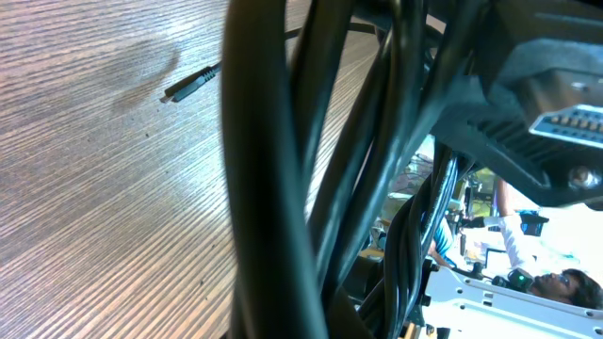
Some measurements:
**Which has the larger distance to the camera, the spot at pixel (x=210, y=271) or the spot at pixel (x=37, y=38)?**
spot at pixel (x=210, y=271)

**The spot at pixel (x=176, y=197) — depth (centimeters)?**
26.0

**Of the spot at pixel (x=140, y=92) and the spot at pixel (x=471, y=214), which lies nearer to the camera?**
spot at pixel (x=140, y=92)

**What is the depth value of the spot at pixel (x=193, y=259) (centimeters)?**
28.4

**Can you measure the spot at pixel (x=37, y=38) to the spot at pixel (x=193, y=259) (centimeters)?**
20.0

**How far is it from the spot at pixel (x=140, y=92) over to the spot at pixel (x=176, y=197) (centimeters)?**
8.9

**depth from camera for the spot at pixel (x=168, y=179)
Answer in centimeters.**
25.1

